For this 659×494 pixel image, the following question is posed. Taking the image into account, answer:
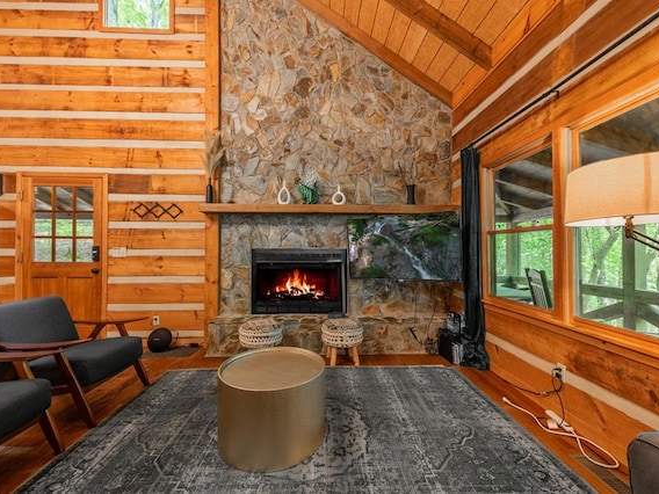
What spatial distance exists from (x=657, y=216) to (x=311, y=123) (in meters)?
3.16

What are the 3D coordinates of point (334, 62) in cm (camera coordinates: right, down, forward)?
(6, -227, 367)

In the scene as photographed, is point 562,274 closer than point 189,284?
Yes

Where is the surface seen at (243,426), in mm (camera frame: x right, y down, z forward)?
(-414, 860, 1434)

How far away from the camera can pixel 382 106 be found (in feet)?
12.1

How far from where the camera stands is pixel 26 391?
1550 millimetres

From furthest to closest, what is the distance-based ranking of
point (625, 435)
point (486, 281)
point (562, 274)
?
point (486, 281), point (562, 274), point (625, 435)

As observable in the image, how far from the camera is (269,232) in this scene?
3.55 meters

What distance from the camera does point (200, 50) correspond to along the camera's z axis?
370 cm

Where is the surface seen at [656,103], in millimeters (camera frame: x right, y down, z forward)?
(1686, -739, 1553)

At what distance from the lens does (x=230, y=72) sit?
3646mm

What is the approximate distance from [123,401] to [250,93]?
3.40m

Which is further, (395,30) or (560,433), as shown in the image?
(395,30)

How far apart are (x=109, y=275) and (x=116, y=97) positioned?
2162 millimetres

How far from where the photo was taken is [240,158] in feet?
11.8

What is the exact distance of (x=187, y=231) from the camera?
3671 mm

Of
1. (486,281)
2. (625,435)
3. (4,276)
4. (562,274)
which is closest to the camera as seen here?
(625,435)

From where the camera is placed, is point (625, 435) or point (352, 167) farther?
point (352, 167)

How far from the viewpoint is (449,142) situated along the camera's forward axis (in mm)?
3701

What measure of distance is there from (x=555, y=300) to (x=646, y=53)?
4.85 feet

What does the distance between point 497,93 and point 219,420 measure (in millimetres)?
3338

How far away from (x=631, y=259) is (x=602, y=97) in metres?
0.95

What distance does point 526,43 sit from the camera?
7.77 ft
